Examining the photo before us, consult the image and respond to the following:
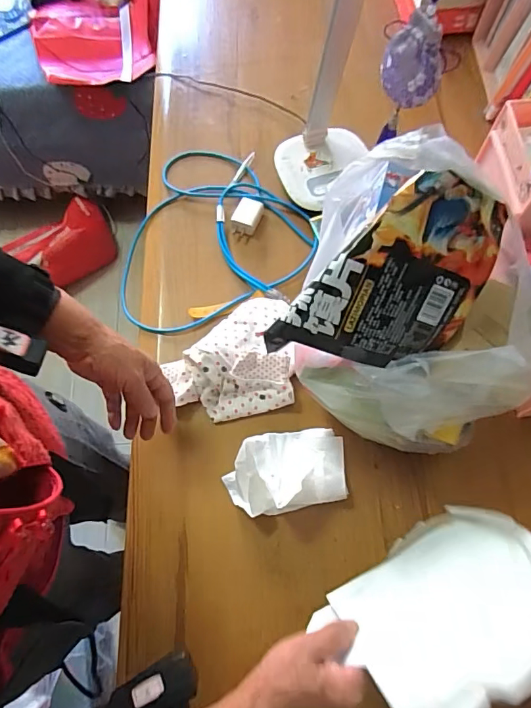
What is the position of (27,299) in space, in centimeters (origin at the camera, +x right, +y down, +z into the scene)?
(-21.5, -4.9, 40.5)

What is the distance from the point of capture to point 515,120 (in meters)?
0.601

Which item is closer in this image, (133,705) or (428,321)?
(133,705)

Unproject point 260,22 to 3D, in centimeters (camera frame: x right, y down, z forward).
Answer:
(-1.2, -65.8, 92.7)

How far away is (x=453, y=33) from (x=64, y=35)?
0.935 m

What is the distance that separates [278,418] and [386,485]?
0.154 metres

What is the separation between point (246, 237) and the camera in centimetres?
70.5

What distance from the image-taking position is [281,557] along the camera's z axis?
20.99 inches

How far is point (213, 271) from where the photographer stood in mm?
689

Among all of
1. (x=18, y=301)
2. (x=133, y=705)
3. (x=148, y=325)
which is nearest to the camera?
(x=133, y=705)

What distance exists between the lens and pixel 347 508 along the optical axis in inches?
22.11

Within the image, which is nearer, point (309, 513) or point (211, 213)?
point (309, 513)

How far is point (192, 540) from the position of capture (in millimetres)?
546

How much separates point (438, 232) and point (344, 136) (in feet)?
1.301

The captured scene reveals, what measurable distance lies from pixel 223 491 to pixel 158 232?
1.346ft

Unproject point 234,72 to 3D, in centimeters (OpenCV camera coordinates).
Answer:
(-5.7, -50.5, 83.5)

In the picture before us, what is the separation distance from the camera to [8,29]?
4.078 feet

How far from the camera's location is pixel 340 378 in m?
0.467

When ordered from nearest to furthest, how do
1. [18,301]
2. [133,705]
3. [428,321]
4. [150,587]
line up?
[133,705]
[18,301]
[428,321]
[150,587]

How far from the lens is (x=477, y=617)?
0.346 metres

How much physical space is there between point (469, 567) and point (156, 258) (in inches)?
22.32

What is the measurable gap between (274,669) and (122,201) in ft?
4.932

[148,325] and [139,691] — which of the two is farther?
[148,325]
